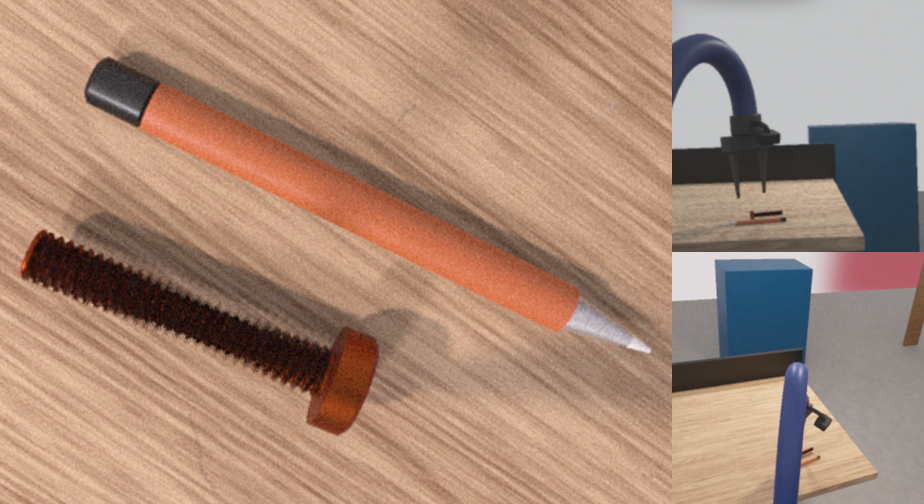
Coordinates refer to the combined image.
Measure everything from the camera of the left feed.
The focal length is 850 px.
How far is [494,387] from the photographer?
0.199 meters

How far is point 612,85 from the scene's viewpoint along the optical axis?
0.180 metres

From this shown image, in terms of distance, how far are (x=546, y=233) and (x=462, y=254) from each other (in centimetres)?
2.2

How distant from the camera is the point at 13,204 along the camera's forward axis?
188 mm

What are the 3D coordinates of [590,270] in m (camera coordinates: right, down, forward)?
(0.056, 0.004, 0.191)

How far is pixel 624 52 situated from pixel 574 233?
39 millimetres

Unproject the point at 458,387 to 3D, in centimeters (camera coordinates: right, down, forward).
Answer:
(2.8, 3.1, 19.9)

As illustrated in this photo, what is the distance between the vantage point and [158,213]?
0.188 m

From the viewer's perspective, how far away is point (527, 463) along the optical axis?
204 mm

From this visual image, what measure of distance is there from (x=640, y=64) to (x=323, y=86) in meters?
0.066

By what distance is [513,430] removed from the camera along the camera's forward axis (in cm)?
20.2

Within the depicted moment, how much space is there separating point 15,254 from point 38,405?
3.8 cm

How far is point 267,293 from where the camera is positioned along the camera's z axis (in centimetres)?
19.3

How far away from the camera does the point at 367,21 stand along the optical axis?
0.176 m

